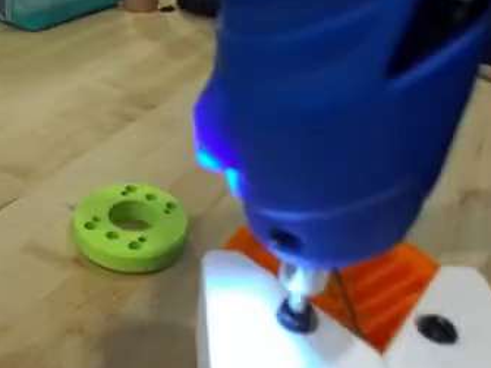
will need to grip the bright green round disc, how wide is it
Give it in centimeters.
8.4 cm.
The bright green round disc — depth? Give it in centimeters.
42.6 cm.
